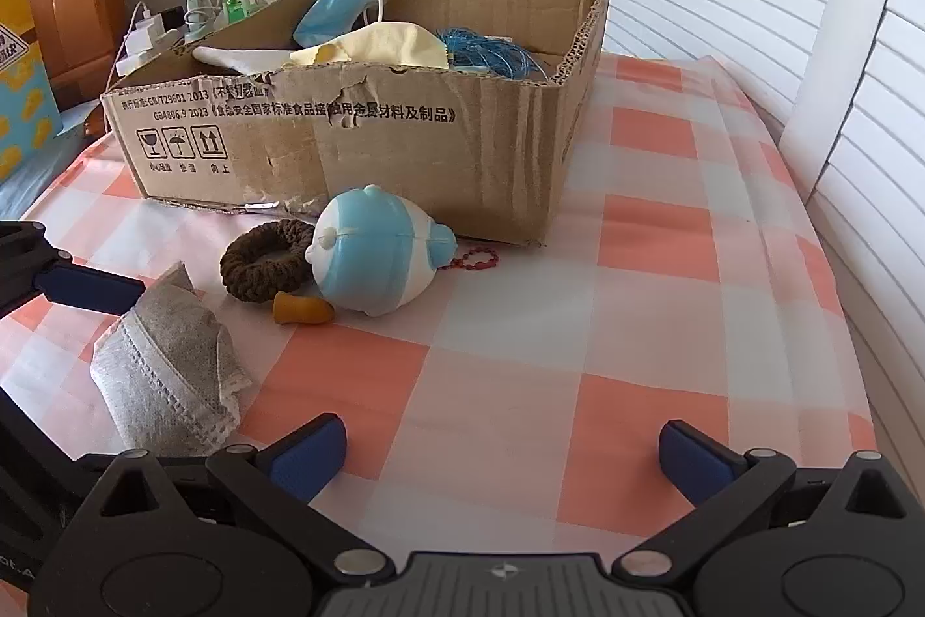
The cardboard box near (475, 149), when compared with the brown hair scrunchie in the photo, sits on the right.
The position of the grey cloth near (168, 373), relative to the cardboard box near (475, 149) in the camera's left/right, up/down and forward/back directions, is 10.7 centimetres to the left, 8.0 centimetres down and 3.0 centimetres back.
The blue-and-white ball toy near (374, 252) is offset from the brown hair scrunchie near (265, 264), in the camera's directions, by 5.2 centimetres to the right, 0.1 centimetres up and 2.1 centimetres back.
